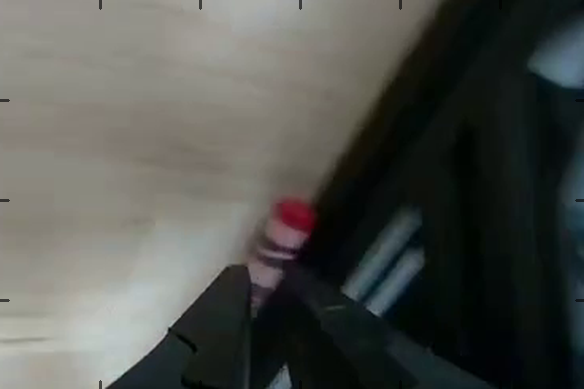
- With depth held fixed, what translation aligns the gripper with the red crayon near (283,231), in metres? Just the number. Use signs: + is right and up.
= 0.002, 0.010
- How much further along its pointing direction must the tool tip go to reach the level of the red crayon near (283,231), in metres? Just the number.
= 0.010
